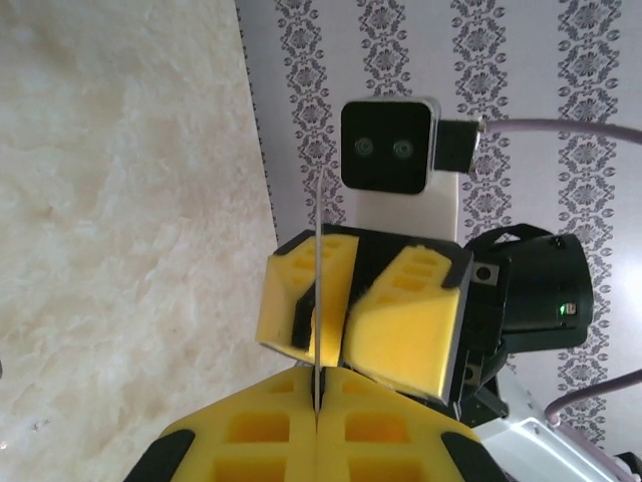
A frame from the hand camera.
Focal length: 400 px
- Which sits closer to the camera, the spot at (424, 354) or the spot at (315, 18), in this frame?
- the spot at (424, 354)
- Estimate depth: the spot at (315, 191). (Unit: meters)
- 0.695 m
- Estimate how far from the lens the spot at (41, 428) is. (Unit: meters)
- 0.281 m
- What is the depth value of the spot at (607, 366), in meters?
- 0.618 m
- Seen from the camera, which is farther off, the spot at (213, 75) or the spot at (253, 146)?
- the spot at (253, 146)
